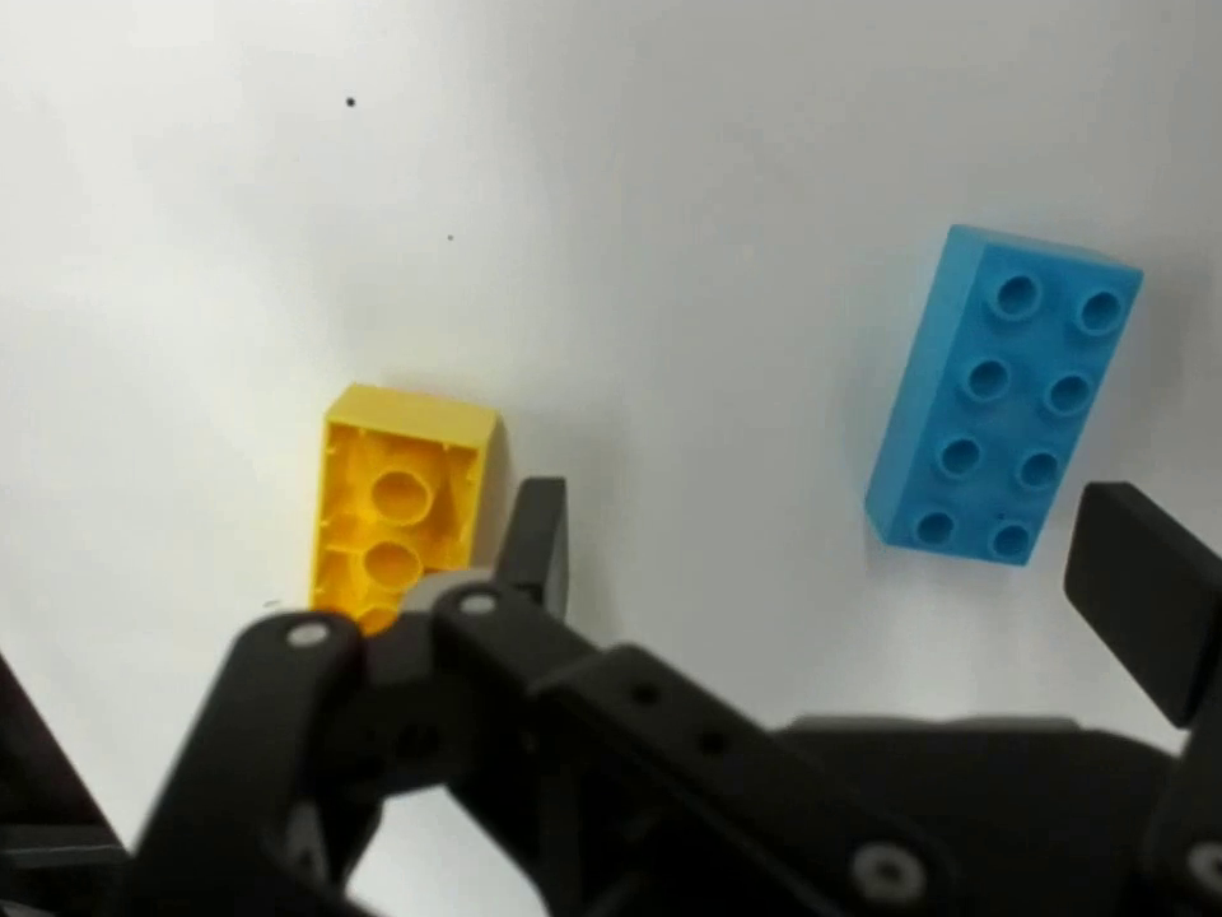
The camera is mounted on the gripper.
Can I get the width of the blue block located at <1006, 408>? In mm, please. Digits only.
34
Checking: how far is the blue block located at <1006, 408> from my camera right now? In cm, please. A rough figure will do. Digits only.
18
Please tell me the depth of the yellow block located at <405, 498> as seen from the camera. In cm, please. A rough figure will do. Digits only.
19
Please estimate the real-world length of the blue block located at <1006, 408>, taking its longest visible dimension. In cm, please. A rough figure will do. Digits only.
6
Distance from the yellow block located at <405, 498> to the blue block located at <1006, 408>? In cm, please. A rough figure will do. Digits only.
12
